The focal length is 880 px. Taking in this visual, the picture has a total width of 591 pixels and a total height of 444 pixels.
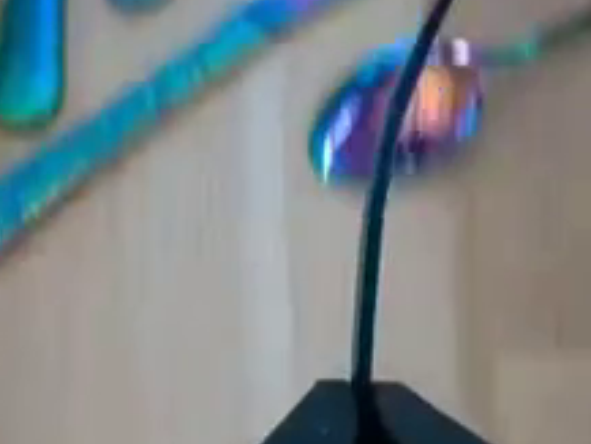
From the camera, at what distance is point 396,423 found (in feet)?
0.29

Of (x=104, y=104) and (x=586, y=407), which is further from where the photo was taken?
(x=104, y=104)

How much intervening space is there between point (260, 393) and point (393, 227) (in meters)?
0.05

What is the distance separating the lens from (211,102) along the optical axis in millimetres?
230

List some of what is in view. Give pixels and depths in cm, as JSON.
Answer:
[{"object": "small iridescent spoon", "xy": [439, 102], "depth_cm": 22.1}]

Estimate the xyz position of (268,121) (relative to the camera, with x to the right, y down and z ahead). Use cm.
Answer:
(-0.7, -2.5, 22.7)

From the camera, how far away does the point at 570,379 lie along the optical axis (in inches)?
7.78

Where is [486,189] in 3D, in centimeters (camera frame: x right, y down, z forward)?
(4.6, -0.8, 21.7)

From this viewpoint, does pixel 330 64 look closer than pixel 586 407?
No

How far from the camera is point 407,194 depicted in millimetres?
217

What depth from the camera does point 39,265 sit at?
0.705 feet

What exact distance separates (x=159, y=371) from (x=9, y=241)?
52 mm

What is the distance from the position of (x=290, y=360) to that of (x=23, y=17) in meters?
0.12

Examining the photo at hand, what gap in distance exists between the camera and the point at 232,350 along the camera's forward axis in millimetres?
204

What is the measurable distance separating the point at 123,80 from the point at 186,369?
0.08 metres

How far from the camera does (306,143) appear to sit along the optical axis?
22.4 cm

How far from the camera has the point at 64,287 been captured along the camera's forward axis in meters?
0.21
